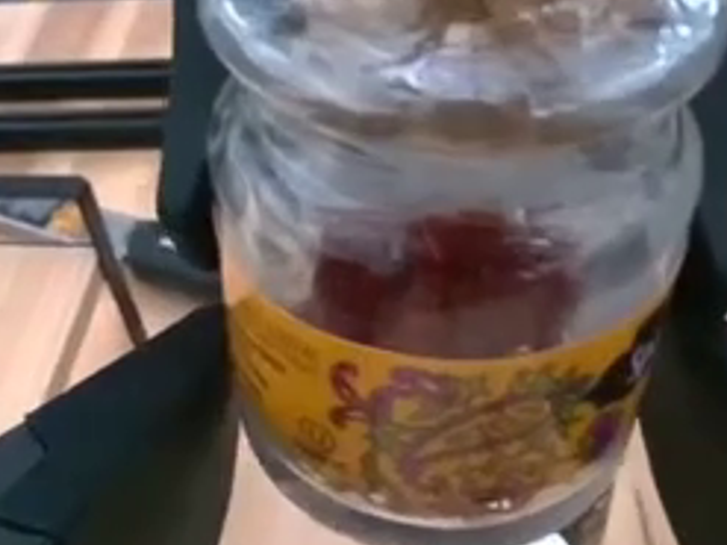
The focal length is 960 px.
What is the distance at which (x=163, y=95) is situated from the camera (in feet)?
2.164

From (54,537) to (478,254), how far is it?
0.032 m

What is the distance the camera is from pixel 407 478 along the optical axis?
0.079 meters

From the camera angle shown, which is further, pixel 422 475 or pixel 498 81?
pixel 422 475

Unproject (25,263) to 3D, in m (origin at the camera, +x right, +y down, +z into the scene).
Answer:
(-0.126, -0.004, 0.357)

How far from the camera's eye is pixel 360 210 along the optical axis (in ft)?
0.208

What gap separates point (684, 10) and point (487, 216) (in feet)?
0.063

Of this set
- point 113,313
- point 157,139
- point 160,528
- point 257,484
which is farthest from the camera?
point 157,139

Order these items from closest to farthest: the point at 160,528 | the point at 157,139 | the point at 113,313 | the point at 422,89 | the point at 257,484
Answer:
the point at 422,89 < the point at 160,528 < the point at 113,313 < the point at 257,484 < the point at 157,139

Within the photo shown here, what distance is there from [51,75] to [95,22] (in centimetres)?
8.9

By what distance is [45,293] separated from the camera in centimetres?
34.6

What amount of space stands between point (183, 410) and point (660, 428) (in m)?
0.050

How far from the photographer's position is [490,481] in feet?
0.260

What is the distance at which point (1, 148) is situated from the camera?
630 millimetres

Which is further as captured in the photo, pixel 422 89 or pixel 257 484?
pixel 257 484

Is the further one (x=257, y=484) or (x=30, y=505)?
(x=257, y=484)

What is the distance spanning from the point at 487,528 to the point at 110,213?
51.3 centimetres

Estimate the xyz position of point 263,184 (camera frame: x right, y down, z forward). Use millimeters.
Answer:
(-7, -6, 67)

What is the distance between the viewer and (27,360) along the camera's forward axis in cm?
32.5

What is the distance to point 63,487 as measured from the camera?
6.5cm

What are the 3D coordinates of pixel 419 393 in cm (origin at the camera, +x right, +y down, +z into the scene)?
(0.4, 0.9, 7.2)

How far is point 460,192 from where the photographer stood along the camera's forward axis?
0.061 meters
